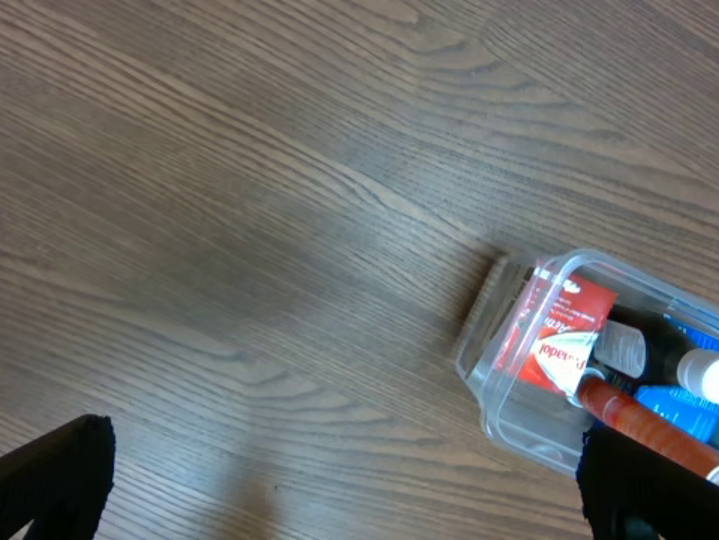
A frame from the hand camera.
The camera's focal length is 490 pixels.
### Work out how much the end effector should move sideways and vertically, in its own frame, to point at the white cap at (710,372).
Move 21.9 centimetres to the right and 10.9 centimetres down.

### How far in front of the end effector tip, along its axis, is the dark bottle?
I'd say 20.7 centimetres.

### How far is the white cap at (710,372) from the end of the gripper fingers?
Approximately 29.3 centimetres.

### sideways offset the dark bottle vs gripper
Estimate: 20.7 centimetres to the right.

